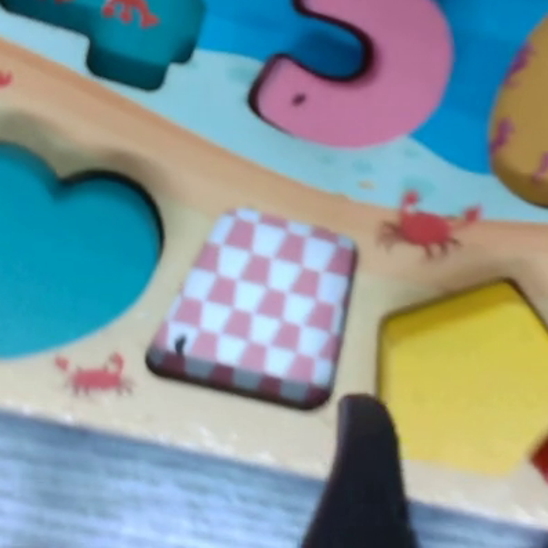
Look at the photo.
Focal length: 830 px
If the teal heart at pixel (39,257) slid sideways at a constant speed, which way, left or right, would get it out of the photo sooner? left
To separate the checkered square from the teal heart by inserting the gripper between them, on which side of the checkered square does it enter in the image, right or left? left
